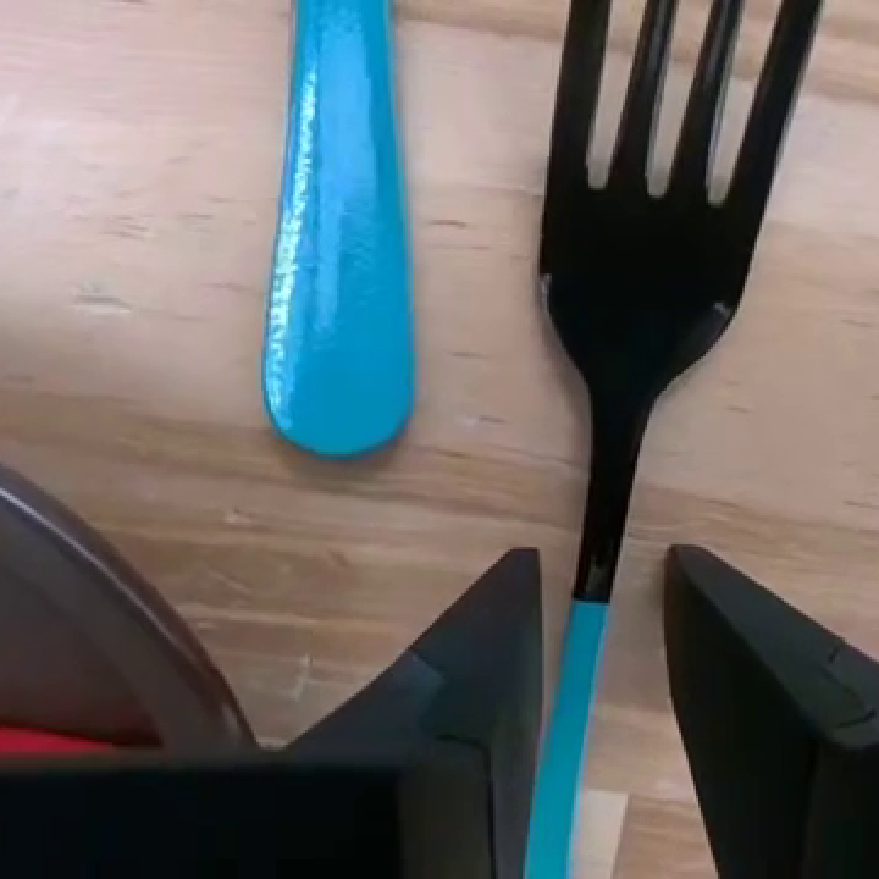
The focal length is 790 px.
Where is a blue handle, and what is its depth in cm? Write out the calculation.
Pixel: (340, 301)
Opposite edges: (279, 228), (406, 228)
Apparent size = 406 - 279 = 127 px
True size ≈ 1.5 cm
Distance = focal length · true size / apparent size = 790 · 1.5 / 127 = 9.3 cm
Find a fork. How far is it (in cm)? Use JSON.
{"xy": [643, 255], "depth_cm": 9.5}
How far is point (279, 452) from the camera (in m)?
0.108
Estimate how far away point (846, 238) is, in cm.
9.3
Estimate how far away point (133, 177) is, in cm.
9.8
